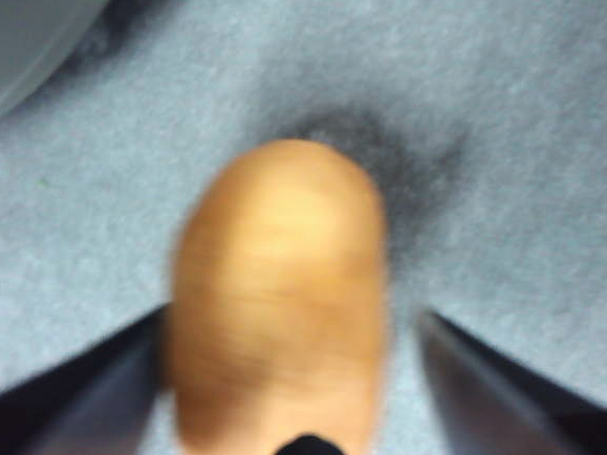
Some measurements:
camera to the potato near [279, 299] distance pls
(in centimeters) The camera is 9.5 cm from the potato near [279, 299].
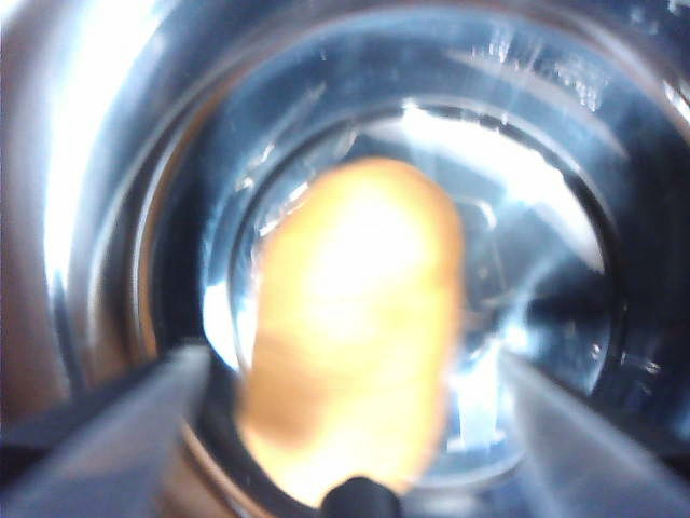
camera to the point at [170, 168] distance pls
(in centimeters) The camera is 14.3 cm from the point at [170, 168].
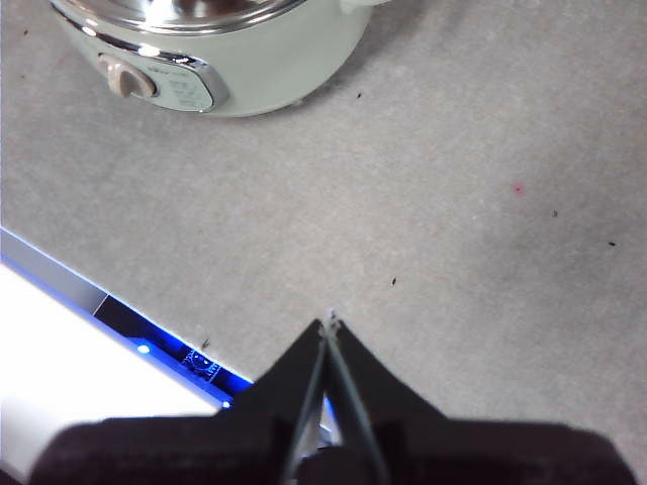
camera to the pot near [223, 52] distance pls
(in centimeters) The camera is 28.4 cm from the pot near [223, 52].
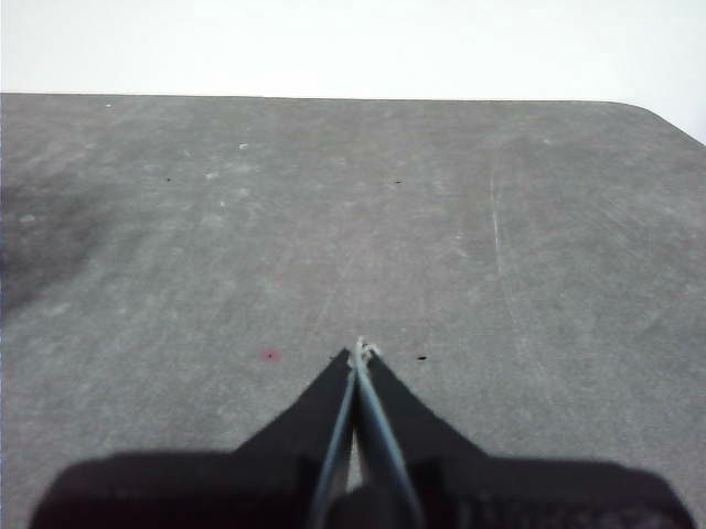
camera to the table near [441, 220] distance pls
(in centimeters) The camera is 43.5 cm from the table near [441, 220].
